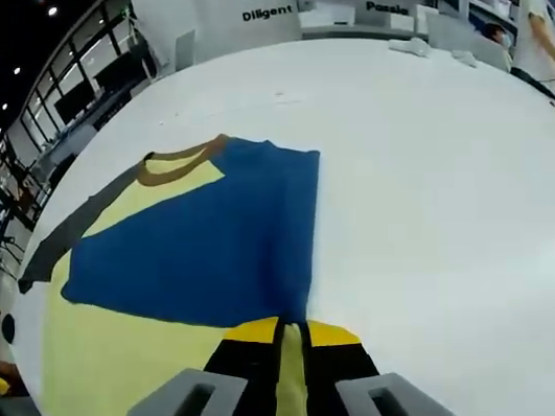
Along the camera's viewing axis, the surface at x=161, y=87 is 662 millimetres out.
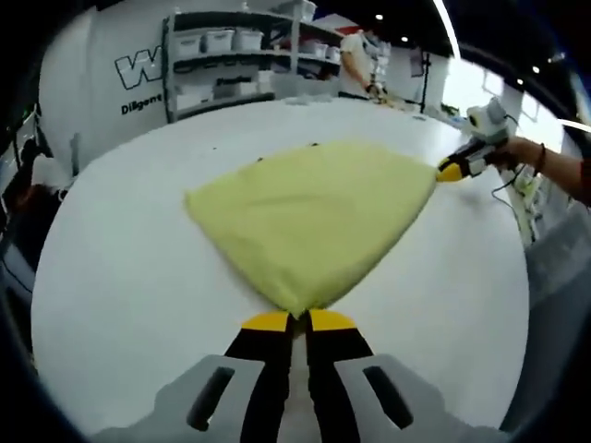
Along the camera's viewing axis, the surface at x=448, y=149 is 492 millimetres out.
